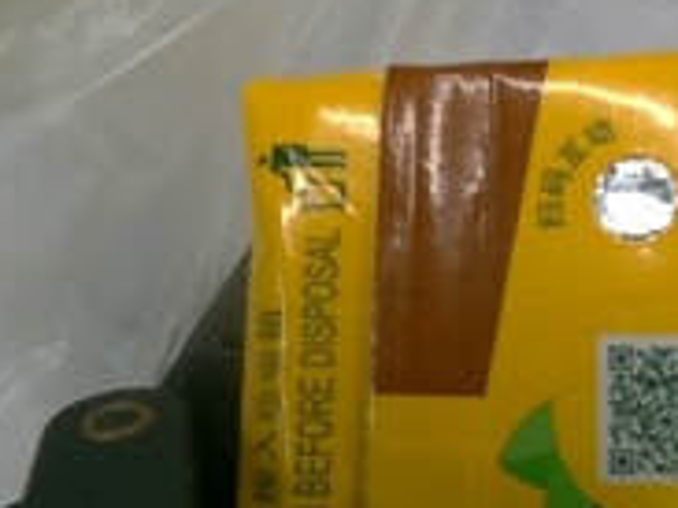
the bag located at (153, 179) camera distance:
5.0 inches
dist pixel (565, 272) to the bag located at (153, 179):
3.2 inches
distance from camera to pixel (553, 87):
2.4 inches
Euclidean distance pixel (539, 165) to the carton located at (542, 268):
0.3 inches
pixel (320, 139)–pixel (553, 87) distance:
0.7 inches
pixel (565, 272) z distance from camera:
2.4 inches
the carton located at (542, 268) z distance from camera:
2.4 inches
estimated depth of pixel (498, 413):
2.4 inches
